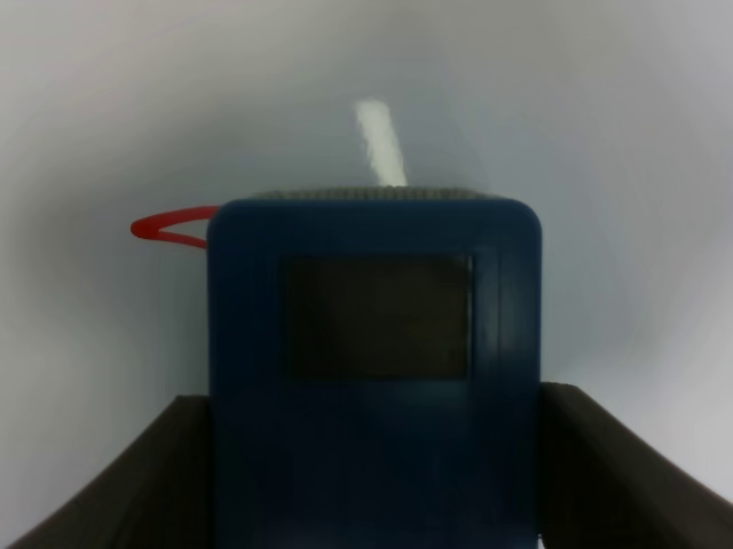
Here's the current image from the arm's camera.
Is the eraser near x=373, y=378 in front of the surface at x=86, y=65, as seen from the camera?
Yes
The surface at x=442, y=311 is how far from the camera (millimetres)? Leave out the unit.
111
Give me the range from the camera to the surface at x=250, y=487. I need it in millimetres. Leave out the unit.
111
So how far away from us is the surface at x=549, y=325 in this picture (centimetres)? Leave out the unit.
14.9
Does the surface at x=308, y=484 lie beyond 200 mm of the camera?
No
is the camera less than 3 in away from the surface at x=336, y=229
No
